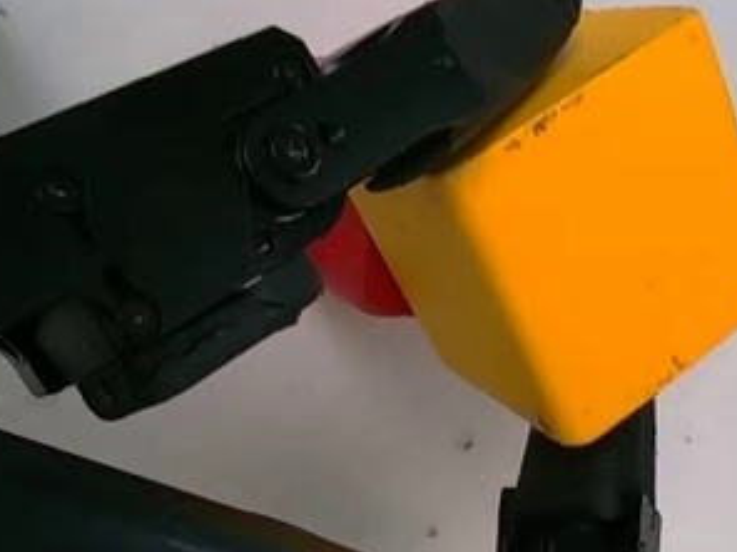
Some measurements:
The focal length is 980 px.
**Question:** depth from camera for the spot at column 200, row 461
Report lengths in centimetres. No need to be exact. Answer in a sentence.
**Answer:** The spot at column 200, row 461 appears at a camera distance of 23cm.

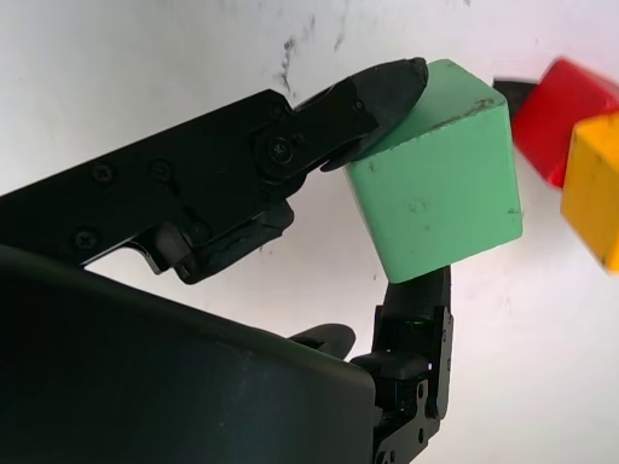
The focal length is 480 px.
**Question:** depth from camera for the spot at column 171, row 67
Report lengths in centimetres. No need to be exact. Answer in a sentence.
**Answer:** The spot at column 171, row 67 appears at a camera distance of 22cm.

